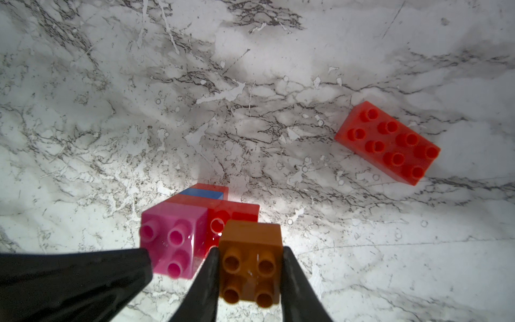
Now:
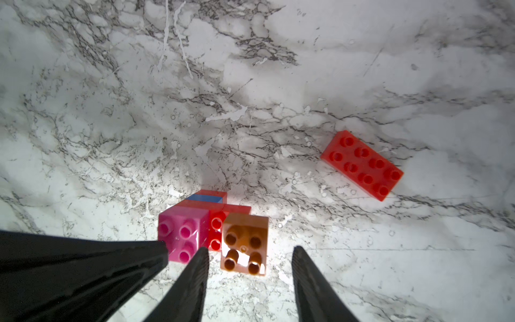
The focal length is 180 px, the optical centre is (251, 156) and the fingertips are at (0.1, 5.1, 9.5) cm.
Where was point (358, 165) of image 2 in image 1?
[384, 143]
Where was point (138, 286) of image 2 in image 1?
[112, 312]
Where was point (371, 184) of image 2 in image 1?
[400, 165]
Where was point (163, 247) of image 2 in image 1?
[144, 257]
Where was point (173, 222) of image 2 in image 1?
[159, 224]
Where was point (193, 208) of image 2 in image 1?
[183, 204]
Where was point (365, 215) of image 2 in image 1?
[391, 203]
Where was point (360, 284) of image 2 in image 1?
[389, 285]
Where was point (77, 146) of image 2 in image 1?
[49, 143]
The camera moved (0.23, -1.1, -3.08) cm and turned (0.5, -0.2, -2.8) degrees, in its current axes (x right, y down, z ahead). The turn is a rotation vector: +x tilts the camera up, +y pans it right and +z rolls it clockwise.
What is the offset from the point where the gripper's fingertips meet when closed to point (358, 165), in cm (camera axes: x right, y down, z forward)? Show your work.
In image 1: (384, 143)
Lens distortion: small
With the camera's turn undone = (384, 143) rotated by (-0.5, 0.2, 2.8) degrees = (385, 151)
Parallax in x = 385 - 358 = 27 px
Pixels from centre = 385 - 251 = 134 px
Depth = (focal length * move right - pixels from centre * move ahead) / parallax = (180 * 0.23 - 134 * (-3.08)) / 27 = (41.4 - (-412.72)) / 27 = 454.12 / 27 = 16.8 cm
Right of the camera = (x - centre x) * depth / focal length = (358 - 251) * 16.8 / 180 = 10.0 cm
Down from the camera = (y - centre y) * depth / focal length = (165 - 156) * 16.8 / 180 = 0.8 cm
From the fingertips = (right, down, depth) - fingertips = (10.0, 0.8, 16.8) - (0.1, 5.1, 9.5) = (9.9, -4.3, 7.3) cm
Between the fingers? no
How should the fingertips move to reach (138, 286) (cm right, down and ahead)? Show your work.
In image 1: (112, 312)
Lens distortion: small
With the camera's turn undone = (112, 312) rotated by (-0.5, 0.2, 2.8) degrees = (104, 307)
Parallax in x = 104 - 138 = -34 px
Pixels from centre = 104 - 251 = -147 px
Depth = (focal length * move right - pixels from centre * move ahead) / parallax = (180 * 0.23 - (-147) * (-3.08)) / (-34) = (41.4 - 452.76) / (-34) = -411.36 / (-34) = 12.1 cm
Right of the camera: about -7.6 cm
Down from the camera: about 8.2 cm
From the fingertips = (right, down, depth) - fingertips = (-7.6, 8.2, 12.1) - (0.1, 5.1, 9.5) = (-7.7, 3.1, 2.6) cm
Between the fingers? no
